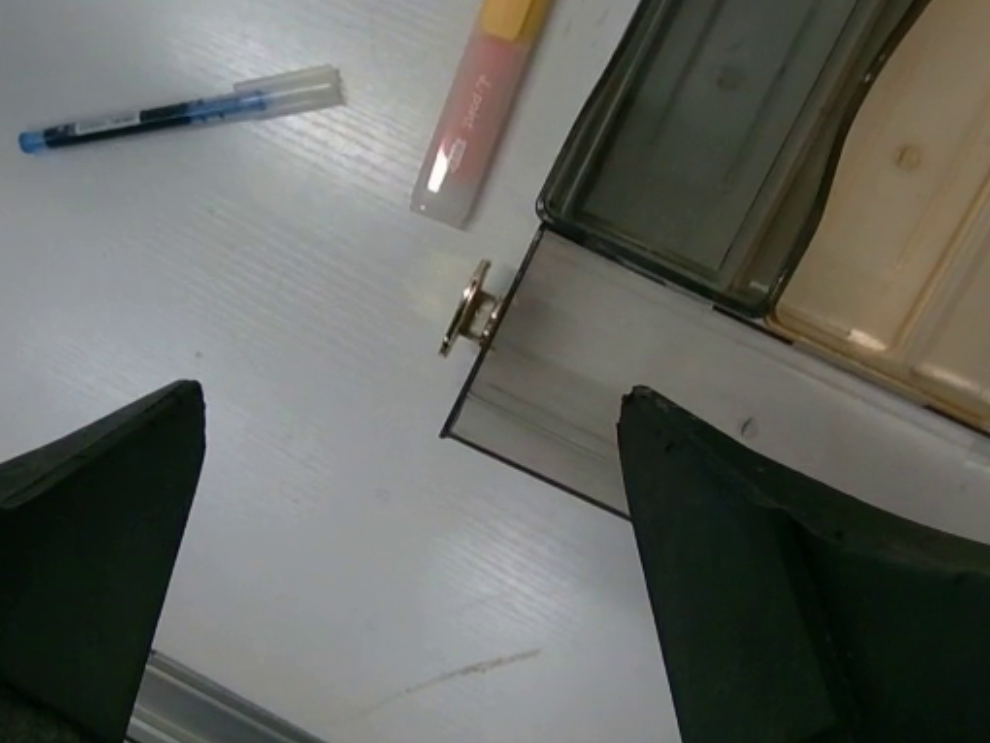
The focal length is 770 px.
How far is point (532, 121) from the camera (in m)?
0.30
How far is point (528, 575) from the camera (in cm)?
32.2
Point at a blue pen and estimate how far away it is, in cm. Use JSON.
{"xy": [307, 90], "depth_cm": 31.2}
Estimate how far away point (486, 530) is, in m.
0.32
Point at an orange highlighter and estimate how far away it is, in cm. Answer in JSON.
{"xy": [513, 8], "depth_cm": 28.5}
